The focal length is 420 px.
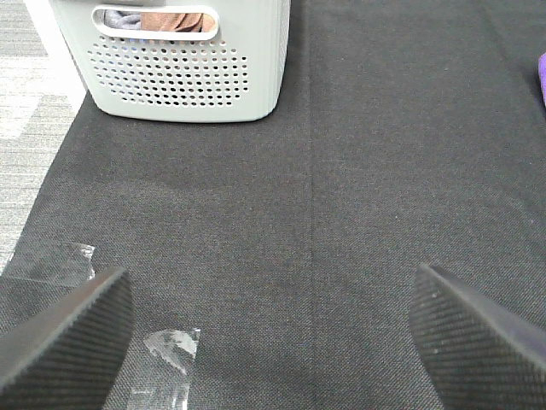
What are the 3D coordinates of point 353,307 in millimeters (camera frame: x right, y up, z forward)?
(61, -90, 316)

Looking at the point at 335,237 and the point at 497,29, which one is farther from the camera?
the point at 497,29

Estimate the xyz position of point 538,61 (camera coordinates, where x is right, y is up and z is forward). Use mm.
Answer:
(307, 144, 488)

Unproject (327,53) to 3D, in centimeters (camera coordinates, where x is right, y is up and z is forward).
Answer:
(6.9, 16.4, 52.1)

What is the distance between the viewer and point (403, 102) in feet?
1.520

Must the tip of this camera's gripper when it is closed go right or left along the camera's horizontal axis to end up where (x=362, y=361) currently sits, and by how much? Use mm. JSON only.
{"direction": "right", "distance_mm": 63}

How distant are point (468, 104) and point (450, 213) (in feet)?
0.513

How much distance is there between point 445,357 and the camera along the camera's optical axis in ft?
0.332

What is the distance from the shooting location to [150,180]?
39.1 centimetres

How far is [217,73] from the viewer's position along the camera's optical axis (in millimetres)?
384

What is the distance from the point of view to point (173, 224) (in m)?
0.361

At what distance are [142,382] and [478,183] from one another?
32.8 centimetres

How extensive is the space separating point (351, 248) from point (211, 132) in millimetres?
186

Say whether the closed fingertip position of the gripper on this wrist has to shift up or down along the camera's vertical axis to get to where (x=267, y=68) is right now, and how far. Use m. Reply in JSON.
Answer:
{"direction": "up", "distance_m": 0.140}

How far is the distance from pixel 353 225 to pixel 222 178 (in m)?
0.128

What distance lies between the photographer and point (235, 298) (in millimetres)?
320

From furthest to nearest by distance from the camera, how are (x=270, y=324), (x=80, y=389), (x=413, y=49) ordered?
(x=413, y=49)
(x=270, y=324)
(x=80, y=389)

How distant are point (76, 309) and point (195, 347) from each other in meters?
0.223

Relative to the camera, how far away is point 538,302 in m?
0.321

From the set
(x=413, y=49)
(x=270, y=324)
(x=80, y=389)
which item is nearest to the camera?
(x=80, y=389)

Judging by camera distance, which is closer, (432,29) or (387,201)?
(387,201)

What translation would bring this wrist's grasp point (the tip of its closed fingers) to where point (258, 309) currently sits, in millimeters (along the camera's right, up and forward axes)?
(-9, -60, 194)

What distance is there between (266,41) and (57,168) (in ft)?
0.746

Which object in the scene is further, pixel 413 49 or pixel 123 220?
pixel 413 49

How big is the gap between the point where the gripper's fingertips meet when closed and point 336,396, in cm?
19.4

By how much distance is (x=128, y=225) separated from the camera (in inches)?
14.17

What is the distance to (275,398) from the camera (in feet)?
0.907
